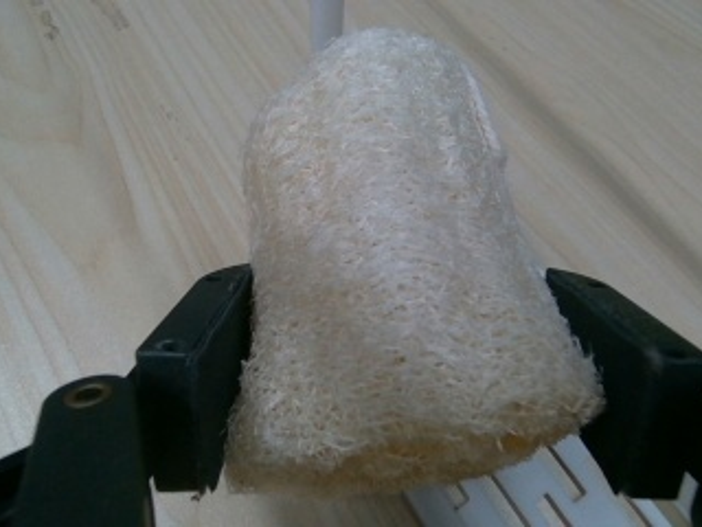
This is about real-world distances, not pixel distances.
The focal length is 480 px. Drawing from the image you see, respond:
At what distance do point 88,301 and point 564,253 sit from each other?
0.154m

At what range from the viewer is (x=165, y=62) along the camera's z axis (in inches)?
7.52

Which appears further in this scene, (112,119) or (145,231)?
(112,119)

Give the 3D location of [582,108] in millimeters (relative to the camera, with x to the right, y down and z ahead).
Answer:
(95, -63, 194)

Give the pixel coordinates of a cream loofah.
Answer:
(402, 273)

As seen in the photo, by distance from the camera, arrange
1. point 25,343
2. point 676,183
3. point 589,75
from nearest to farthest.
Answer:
point 25,343 → point 676,183 → point 589,75

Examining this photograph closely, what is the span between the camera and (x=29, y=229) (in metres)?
0.154

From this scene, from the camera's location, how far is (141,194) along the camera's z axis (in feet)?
0.532

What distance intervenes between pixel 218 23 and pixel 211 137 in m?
0.064

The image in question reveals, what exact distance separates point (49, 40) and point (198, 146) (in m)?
0.086

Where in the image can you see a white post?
(325, 18)

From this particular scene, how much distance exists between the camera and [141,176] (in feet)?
0.542

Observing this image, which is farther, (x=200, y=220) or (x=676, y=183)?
(x=676, y=183)

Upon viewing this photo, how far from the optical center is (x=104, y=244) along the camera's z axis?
0.500ft

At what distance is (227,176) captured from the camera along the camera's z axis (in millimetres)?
167

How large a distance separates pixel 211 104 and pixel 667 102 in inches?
7.39

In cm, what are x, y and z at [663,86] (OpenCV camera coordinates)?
(13.4, -7.6, 20.3)

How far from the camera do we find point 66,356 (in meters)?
0.136

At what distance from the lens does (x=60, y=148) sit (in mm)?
169
